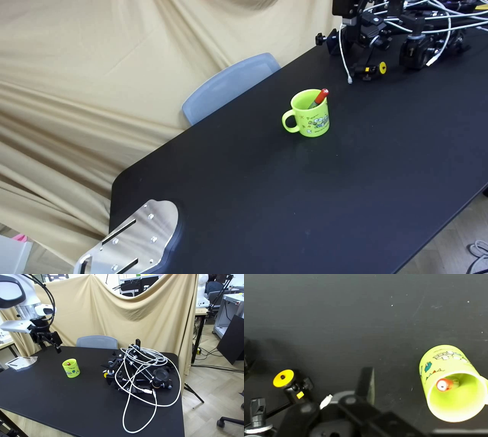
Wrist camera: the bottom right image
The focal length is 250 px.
(1) Can you estimate how wide the cup @ (442, 360) actually is? Tell me briefly.
Solution: 4.8 in, roughly.
(2) Between the yellow-capped clamp @ (283, 378) and the cup @ (442, 360), what's the distance? Tell me briefly.
Solution: ~10.0 in
(3) i need the depth for the cup @ (442, 360)
Tell me briefly.
Solution: Looks like 14.7 in.
(4) Say the depth of the yellow-capped clamp @ (283, 378). Tell me briefly.
Solution: 15.8 in.
